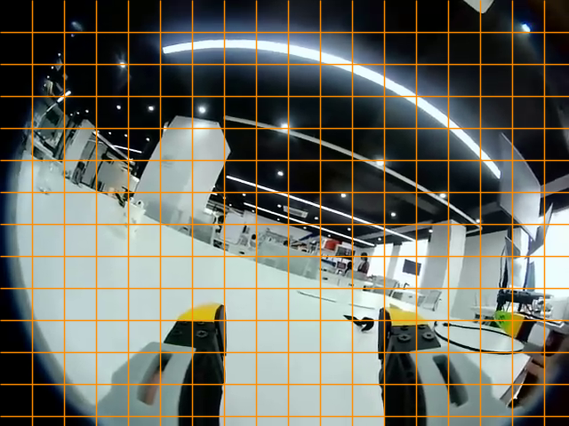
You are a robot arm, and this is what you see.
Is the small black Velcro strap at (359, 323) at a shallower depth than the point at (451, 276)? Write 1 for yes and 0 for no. 1
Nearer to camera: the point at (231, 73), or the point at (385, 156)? the point at (231, 73)
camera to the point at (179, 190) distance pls 2.41m
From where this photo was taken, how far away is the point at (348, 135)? 2.87m
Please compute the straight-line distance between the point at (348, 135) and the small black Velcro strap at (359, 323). 3.09m
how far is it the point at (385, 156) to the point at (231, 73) 2.97m
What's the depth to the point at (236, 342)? 0.16m
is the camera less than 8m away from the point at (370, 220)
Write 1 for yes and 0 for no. 1
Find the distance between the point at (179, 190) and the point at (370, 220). 5.17m
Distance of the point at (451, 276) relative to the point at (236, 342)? 4.76m
